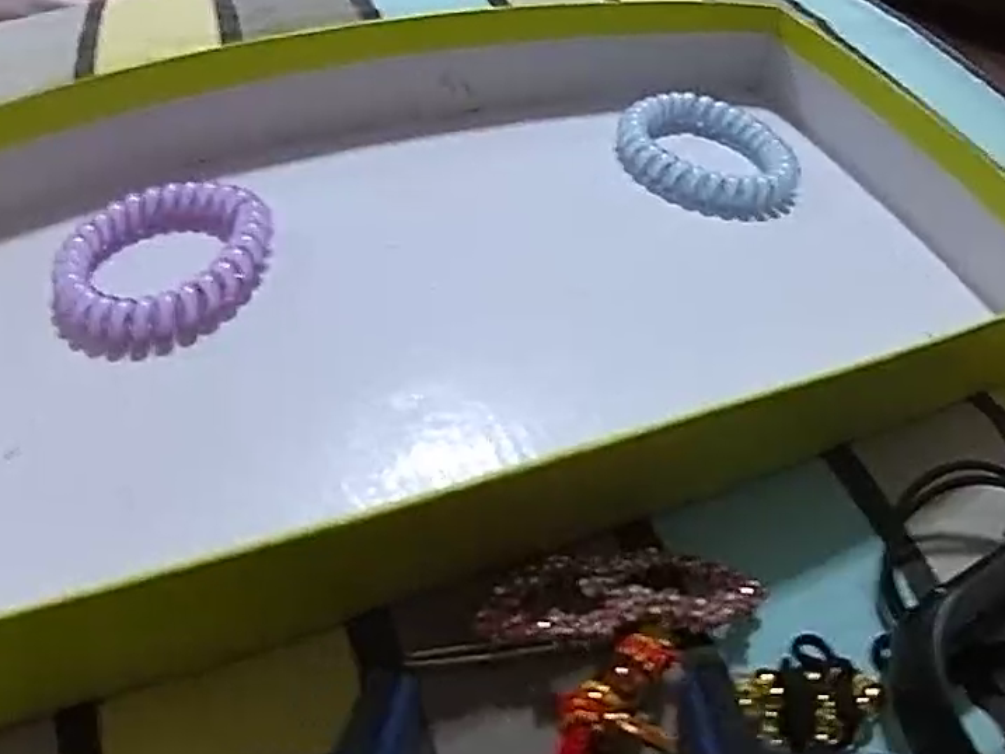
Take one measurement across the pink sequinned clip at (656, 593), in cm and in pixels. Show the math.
Physical span: about 4.8 cm
Edges: (487, 603), (762, 588)
Apparent span = sqrt((762 - 487)^2 + (603 - 588)^2) = 275 px
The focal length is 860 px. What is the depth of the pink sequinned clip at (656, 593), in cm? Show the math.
Depth = focal length * physical span / apparent span = 860 * 4.8 / 275 = 15.0 cm
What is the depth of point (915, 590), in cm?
15.7
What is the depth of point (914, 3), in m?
0.496
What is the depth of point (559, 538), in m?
0.147
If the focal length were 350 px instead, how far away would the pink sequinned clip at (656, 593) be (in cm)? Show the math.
Depth = focal length * physical span / apparent span = 350 * 4.8 / 275 = 6.1 cm
